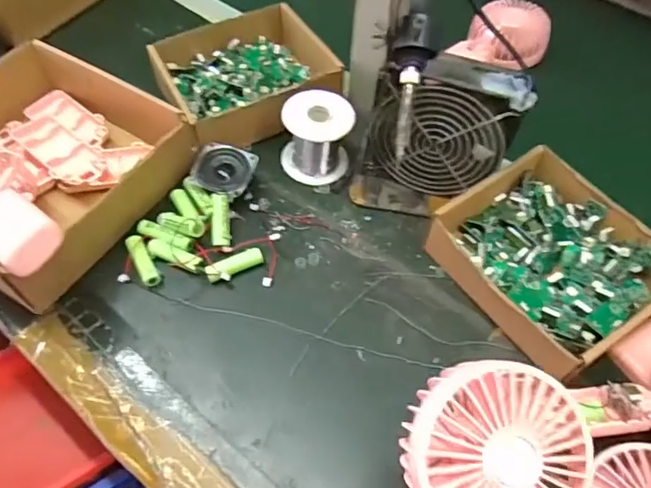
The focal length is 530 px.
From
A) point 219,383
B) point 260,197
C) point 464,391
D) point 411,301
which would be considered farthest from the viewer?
point 260,197

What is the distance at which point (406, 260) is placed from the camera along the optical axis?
0.477 m

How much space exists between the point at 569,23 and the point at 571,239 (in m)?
0.448

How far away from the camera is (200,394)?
1.326 feet

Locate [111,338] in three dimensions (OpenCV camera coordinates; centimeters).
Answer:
(-17.7, 7.9, 42.7)

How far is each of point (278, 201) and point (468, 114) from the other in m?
0.186

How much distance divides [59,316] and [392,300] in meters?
0.279

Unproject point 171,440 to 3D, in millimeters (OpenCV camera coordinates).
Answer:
(-115, 147, 381)

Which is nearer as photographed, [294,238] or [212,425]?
[212,425]

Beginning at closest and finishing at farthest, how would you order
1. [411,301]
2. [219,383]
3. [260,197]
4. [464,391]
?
1. [464,391]
2. [219,383]
3. [411,301]
4. [260,197]

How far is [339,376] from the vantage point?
41.3 centimetres

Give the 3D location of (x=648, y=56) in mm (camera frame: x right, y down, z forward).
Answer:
(438, -253, 750)

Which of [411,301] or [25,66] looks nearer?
[411,301]

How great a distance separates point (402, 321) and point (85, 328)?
26.3 centimetres

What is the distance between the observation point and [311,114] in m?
0.488

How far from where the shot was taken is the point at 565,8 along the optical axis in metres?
0.759

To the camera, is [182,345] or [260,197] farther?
[260,197]

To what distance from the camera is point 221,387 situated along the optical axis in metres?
0.408

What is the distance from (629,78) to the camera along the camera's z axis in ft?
2.535

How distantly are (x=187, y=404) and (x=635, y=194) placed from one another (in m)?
0.763

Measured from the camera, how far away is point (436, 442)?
241 mm

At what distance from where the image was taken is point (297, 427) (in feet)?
1.283

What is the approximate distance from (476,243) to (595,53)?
0.472 m
